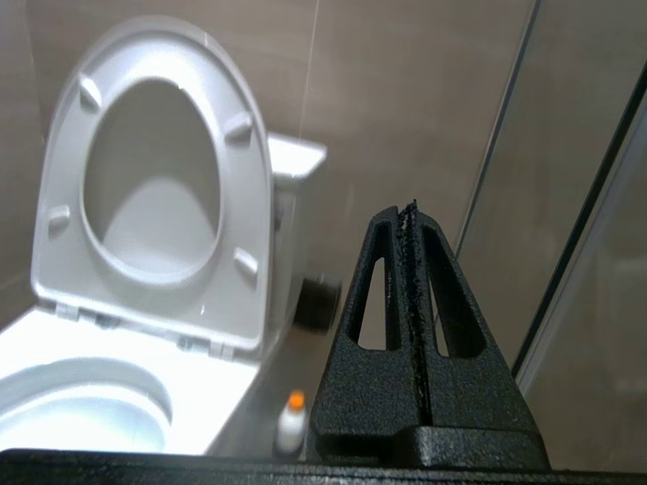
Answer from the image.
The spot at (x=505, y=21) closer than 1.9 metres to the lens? yes
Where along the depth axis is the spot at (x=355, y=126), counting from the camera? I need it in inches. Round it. 35 inches
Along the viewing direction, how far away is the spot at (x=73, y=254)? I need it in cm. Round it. 73 centimetres
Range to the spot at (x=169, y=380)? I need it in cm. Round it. 69 centimetres
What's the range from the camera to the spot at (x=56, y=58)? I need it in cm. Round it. 101 centimetres
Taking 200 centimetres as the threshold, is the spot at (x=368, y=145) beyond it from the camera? no
